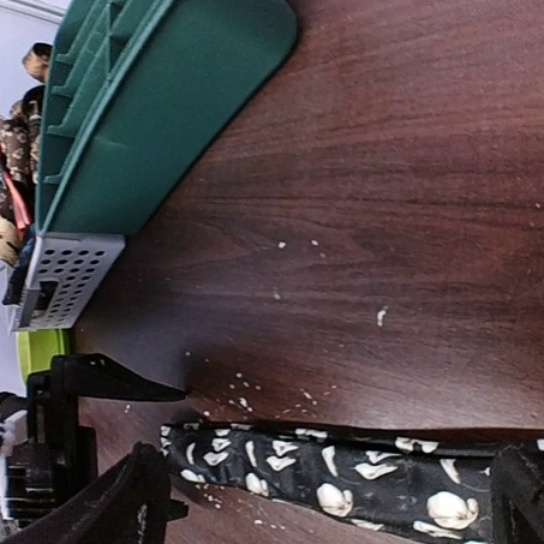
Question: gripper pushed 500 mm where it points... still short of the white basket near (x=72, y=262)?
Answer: No

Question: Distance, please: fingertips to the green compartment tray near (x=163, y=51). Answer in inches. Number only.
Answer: 7.3

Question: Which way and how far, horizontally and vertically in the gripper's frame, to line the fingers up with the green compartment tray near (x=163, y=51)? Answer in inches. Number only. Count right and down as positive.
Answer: (-3.0, -4.2)

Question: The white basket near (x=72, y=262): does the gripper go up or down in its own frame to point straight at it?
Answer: down

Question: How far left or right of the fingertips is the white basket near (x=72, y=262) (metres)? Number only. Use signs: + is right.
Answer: -0.215

